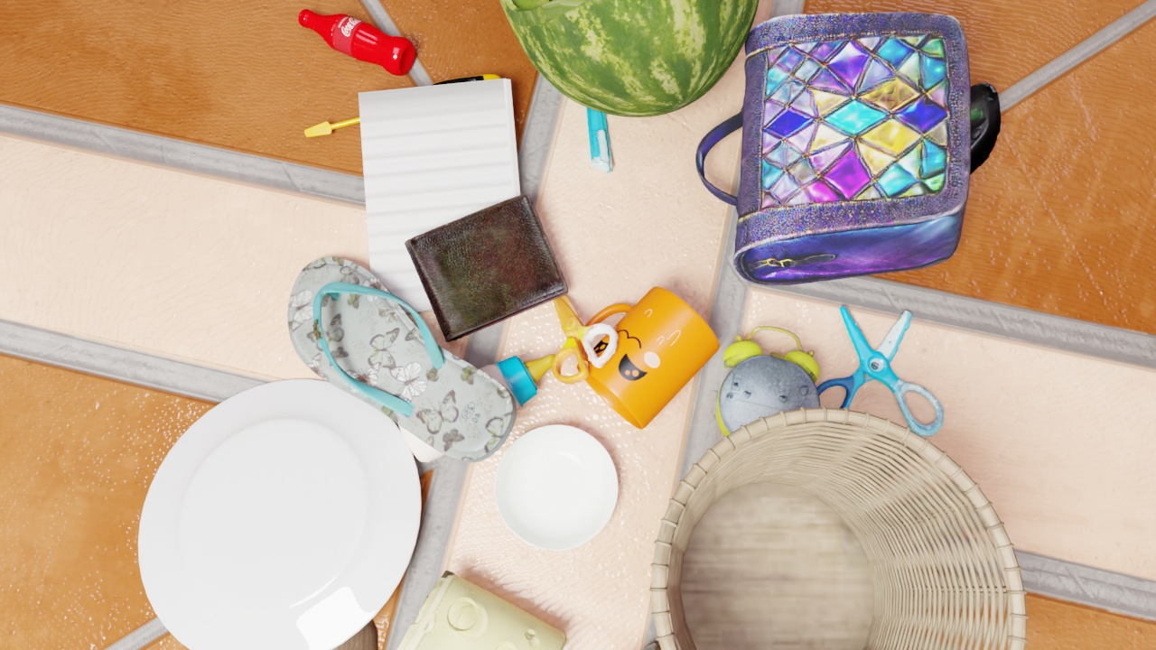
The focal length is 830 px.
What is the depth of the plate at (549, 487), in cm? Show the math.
Edges: (556, 424), (556, 551)
Actual size ≈ 10.8 cm
Apparent size = 551 - 424 = 127 px
Distance from the camera = focal length * actual size / apparent size = 830 * 10.8 / 127 = 70.6 cm
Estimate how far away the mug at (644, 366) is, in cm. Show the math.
Edges: (685, 302), (597, 394)
Actual size ≈ 11.0 cm
Apparent size = sqrt((685 - 597)^2 + (394 - 302)^2) = 127 px
Distance from the camera = focal length * actual size / apparent size = 830 * 11.0 / 127 = 71.9 cm
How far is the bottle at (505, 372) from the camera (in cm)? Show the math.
Edges: (408, 446), (555, 353)
Actual size ≈ 14.9 cm
Apparent size = sqrt((555 - 408)^2 + (446 - 353)^2) = 174 px
Distance from the camera = focal length * actual size / apparent size = 830 * 14.9 / 174 = 71.1 cm
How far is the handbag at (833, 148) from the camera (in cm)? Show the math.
Edges: (696, 148), (970, 148)
Actual size ≈ 23.5 cm
Apparent size = 970 - 696 = 274 px
Distance from the camera = focal length * actual size / apparent size = 830 * 23.5 / 274 = 71.2 cm
